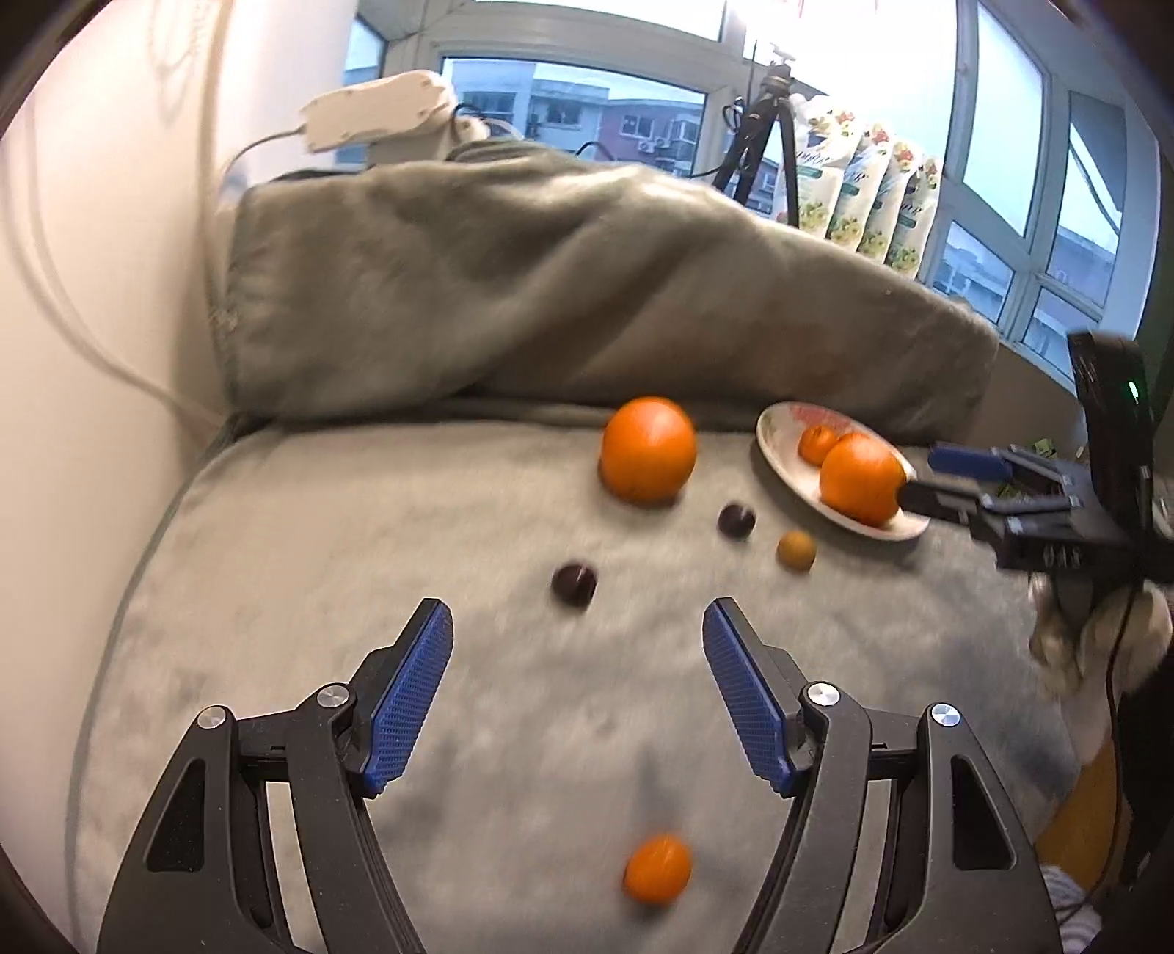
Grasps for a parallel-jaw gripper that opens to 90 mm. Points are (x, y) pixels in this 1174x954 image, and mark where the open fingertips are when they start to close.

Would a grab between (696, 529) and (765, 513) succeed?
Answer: Yes

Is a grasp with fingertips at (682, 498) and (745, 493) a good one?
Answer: No

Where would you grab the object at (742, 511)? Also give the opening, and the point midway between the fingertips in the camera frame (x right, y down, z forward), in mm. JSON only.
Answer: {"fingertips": [[704, 506], [766, 542]], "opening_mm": 49, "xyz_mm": [106, 25, 290]}

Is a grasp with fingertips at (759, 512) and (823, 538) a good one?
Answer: No

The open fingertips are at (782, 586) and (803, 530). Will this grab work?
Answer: No

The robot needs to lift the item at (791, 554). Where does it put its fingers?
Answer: [[759, 541], [828, 569]]

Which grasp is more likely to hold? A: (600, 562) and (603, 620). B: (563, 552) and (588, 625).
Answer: B

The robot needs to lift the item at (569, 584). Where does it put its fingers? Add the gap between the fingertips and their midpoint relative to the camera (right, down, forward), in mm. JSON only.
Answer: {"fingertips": [[547, 628], [597, 550]], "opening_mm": 62, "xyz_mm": [-2, 52, 234]}

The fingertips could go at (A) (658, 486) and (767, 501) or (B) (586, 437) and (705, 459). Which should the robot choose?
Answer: B

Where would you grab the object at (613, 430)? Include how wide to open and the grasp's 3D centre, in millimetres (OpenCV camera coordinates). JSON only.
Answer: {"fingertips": [[586, 440], [707, 474]], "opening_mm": 84, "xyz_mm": [46, -20, 298]}

